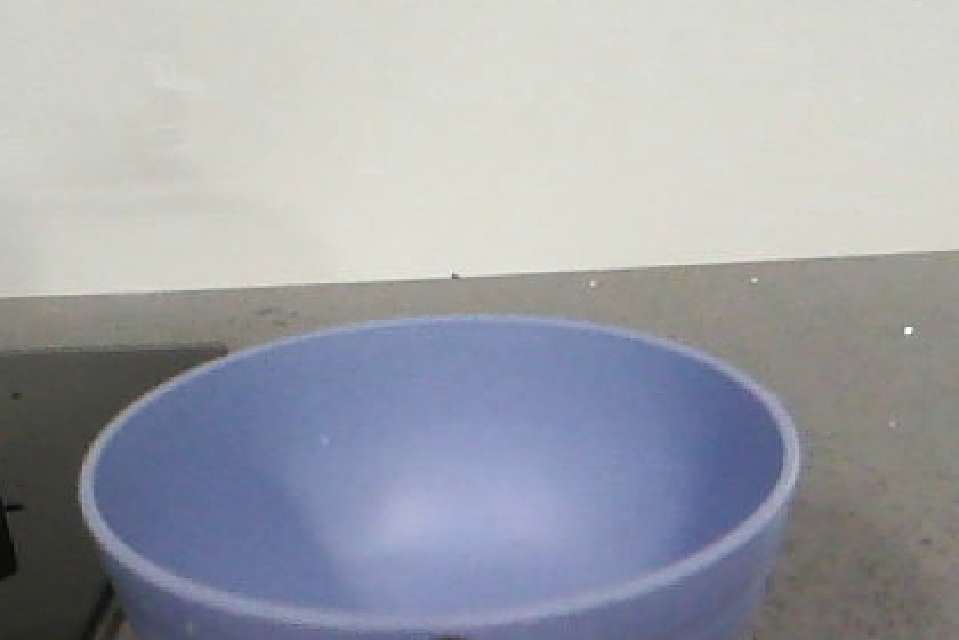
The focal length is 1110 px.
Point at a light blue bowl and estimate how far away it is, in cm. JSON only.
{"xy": [551, 492], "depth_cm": 29.9}
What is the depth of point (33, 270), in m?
0.585
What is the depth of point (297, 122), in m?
0.560
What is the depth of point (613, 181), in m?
0.583
